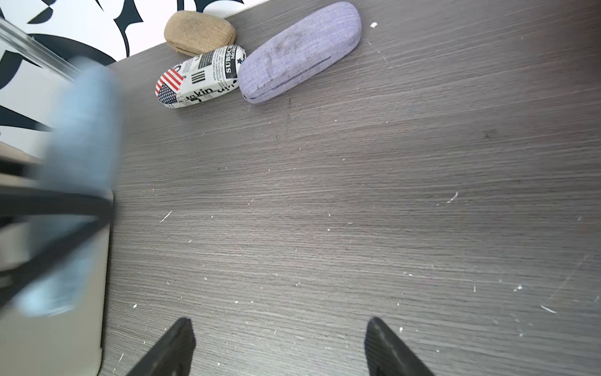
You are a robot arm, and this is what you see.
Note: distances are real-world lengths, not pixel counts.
est. distance the spot at pixel (160,285) to the spot at pixel (101,292):
11.0 cm
viewer distance to the spot at pixel (256,113):
32.9 cm
true distance the spot at pixel (380,213) to the spot at pixel (416,32):
19.6 cm
range delta the spot at pixel (101,292) minus the spot at pixel (379,140):
7.1 cm
the spot at pixel (380,213) depth (from camera):
23.6 cm
est. distance the spot at pixel (256,113) to the spot at pixel (362,201):
18.3 cm
nearer to lens (the spot at pixel (160,285) / the spot at pixel (362,201)):
The spot at pixel (362,201)
